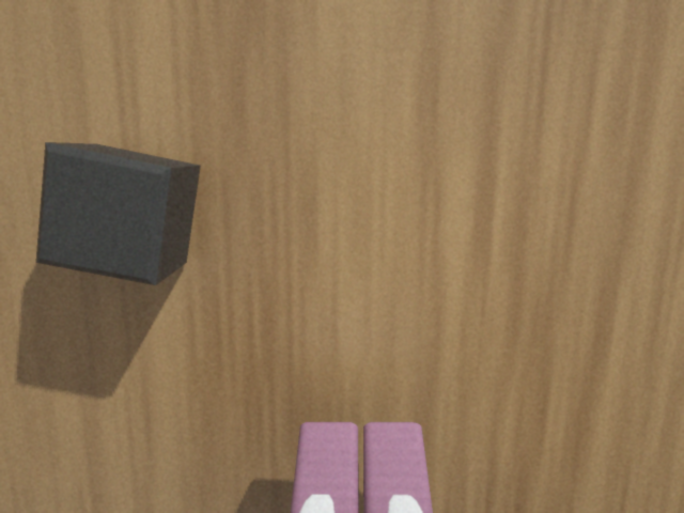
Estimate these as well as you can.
Compare the depth of the surface at <81, 375> and the block located at <115, 212>. Which is farther?
Options: the block located at <115, 212> | the surface at <81, 375>
-> the surface at <81, 375>
Say how far the surface at <437, 41> is from the block located at <115, 212>.
Options: 61 millimeters | 38 millimeters
-> 61 millimeters
For the log: distance between the surface at <449, 258> and the surface at <0, 228>?
Options: 9 millimeters | 41 millimeters | 19 millimeters | 85 millimeters
-> 85 millimeters
Can you tell how far the surface at <513, 171> is from the camera?
Options: 90 millimeters | 19 millimeters | 32 millimeters | 54 millimeters
-> 90 millimeters
